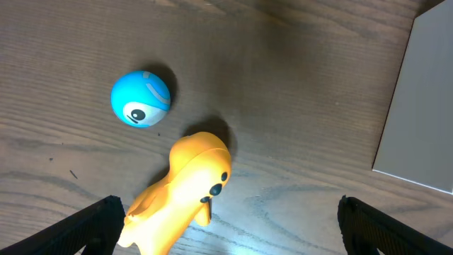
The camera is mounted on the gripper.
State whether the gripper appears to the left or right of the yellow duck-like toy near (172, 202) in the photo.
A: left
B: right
B
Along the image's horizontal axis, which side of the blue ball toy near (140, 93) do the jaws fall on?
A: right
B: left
A
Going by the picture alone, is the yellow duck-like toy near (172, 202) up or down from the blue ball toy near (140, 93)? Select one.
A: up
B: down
B
